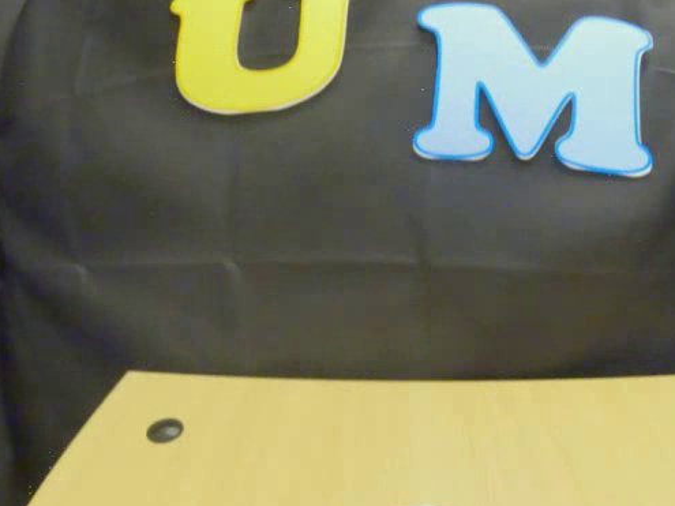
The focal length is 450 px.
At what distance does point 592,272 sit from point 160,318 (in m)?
0.801

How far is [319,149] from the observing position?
694 mm

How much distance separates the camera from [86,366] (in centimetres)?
86.3

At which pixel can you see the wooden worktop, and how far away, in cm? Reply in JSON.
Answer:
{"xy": [302, 464], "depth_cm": 50.3}

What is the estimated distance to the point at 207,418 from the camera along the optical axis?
2.019 ft

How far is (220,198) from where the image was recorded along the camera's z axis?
2.424 ft

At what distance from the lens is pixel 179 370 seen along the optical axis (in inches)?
32.34

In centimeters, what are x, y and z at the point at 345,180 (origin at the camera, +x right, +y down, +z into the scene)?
(1.0, -13.3, 69.8)

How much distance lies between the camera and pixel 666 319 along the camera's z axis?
62.3 cm

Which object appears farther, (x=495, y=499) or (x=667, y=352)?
(x=667, y=352)

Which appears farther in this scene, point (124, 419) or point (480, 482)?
point (124, 419)

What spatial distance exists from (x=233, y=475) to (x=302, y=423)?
0.477 feet

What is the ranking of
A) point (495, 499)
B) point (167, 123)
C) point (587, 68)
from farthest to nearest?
point (167, 123) > point (587, 68) > point (495, 499)

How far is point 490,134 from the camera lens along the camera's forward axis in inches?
25.13

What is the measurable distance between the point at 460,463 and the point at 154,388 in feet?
1.776

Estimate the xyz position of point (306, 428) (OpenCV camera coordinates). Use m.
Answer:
(-0.052, 0.283, 0.580)

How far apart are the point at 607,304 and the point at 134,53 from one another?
3.384ft

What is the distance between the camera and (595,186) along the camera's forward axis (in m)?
0.615
